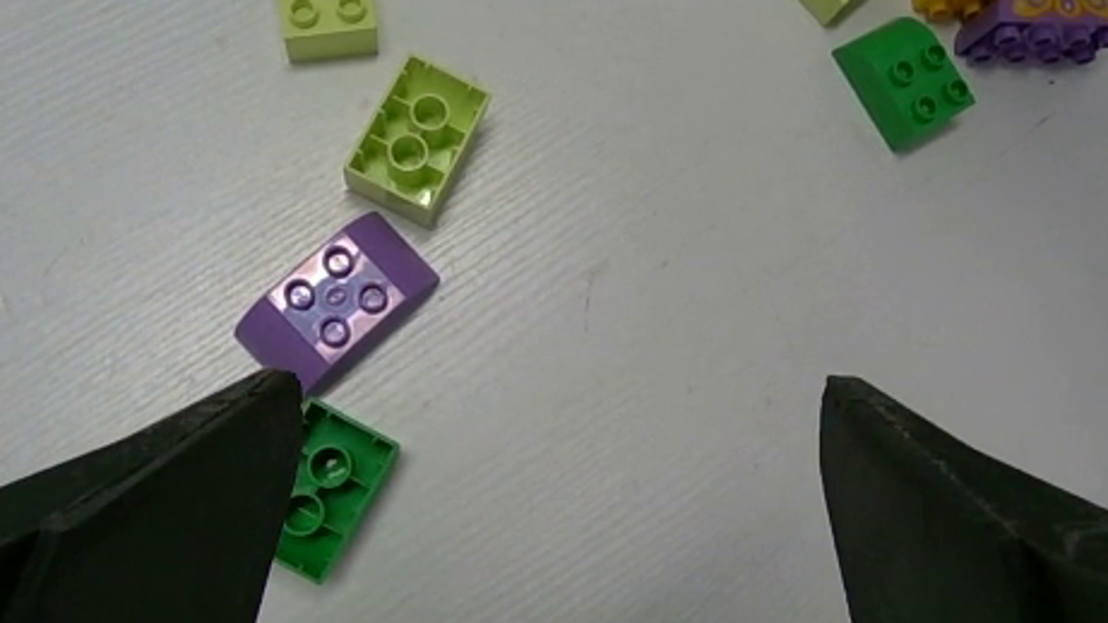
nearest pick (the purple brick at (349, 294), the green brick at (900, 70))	purple brick
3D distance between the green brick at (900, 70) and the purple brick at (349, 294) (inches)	8.7
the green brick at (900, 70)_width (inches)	1.4
